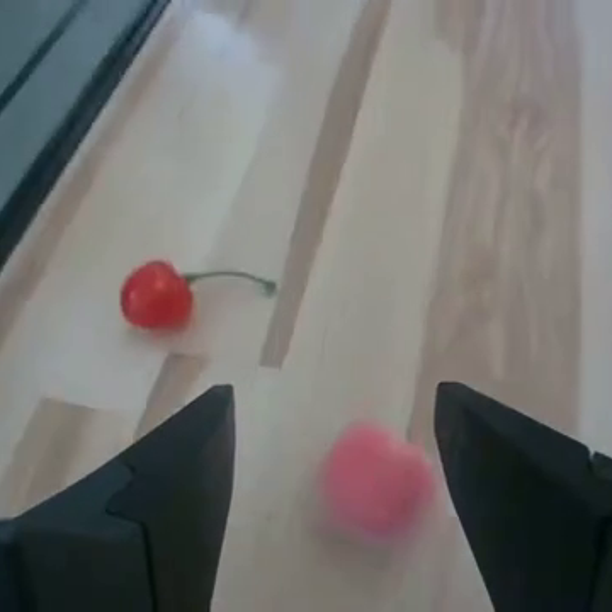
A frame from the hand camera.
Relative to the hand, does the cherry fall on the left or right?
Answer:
Going by the photo, left.
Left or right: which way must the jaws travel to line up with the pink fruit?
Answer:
Right, I think.
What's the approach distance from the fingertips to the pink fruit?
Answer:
1.4 cm more.
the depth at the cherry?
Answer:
19.0 cm or so.
